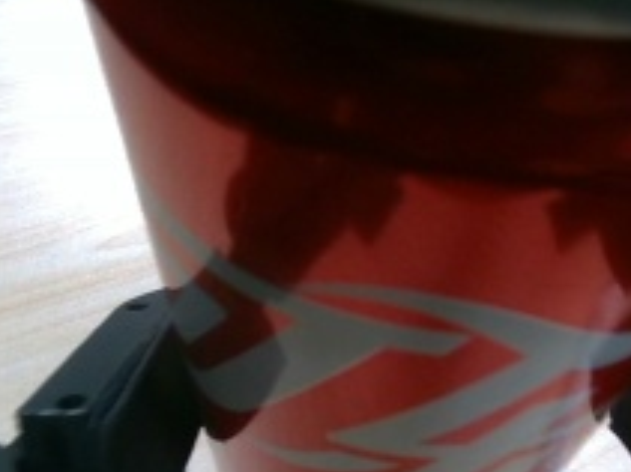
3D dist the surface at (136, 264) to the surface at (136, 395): 0.137m
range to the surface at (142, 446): 0.075m
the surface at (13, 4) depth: 0.308m
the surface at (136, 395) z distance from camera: 0.073m
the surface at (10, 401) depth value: 0.174m
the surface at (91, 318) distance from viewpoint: 0.192m
